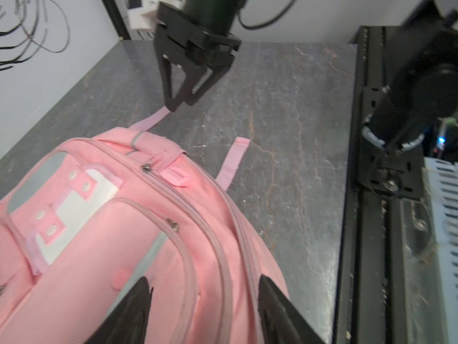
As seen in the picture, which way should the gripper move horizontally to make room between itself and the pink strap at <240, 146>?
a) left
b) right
a) left
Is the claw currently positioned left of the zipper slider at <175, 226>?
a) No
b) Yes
a) No
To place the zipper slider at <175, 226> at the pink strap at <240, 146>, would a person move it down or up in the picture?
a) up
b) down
a) up
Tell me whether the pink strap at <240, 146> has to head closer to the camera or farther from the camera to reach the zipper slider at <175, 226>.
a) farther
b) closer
b) closer
